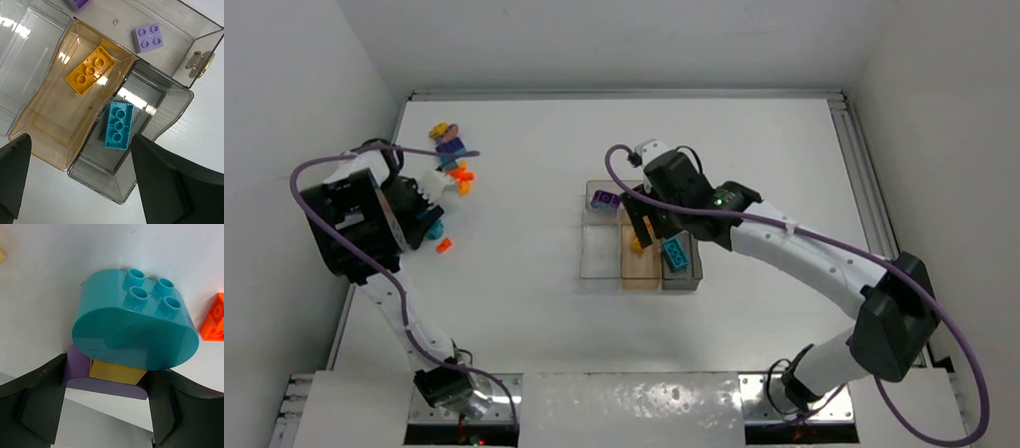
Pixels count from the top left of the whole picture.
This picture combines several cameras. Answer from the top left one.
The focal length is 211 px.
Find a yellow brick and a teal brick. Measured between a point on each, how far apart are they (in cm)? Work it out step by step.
Yellow brick: pixel (90, 70), depth ≈ 28.1 cm
Teal brick: pixel (118, 125), depth ≈ 28.7 cm
Gap across the image ≈ 8.3 cm
Depth gap = 28.7 - 28.1 = 0.6 cm
Straight-line distance = √(gap across the image² + depth gap²) = √(8.3² + 0.6²) = 8.3 cm
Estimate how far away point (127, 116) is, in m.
0.286
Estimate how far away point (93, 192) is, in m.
0.319
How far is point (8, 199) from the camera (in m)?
0.102
